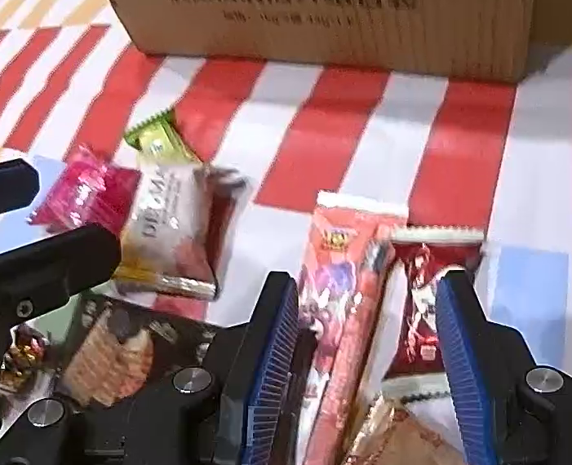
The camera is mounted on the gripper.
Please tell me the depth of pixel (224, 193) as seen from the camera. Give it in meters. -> Close to 0.238 m.
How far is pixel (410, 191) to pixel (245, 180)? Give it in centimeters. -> 7.8 cm or so.
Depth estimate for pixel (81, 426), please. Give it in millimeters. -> About 79 mm.
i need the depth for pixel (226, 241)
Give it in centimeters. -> 22.6 cm.
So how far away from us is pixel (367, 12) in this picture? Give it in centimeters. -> Approximately 20.6 cm.
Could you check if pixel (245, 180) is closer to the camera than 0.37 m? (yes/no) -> Yes.
